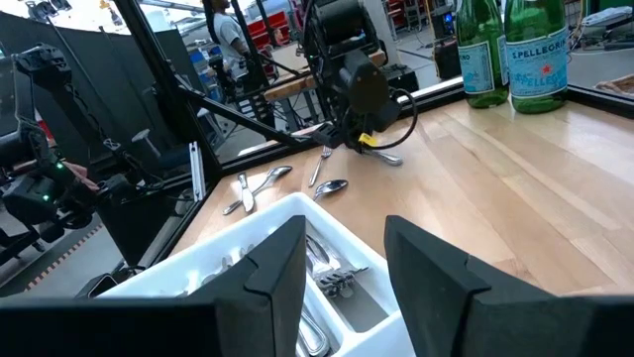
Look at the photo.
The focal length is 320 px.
The estimated depth of point 375,78 from the camera is 44 centimetres.
The estimated depth of point 401,210 from the camera is 43 centimetres.
The estimated depth of point 565,147 from the camera is 42 centimetres.
The estimated depth of point 453,143 from the camera is 55 centimetres.
The estimated depth of point 569,237 from the camera is 30 centimetres.
The estimated depth of point 598,222 from the camera is 30 centimetres.
The distance between the lens and point 600,25 is 353 centimetres.
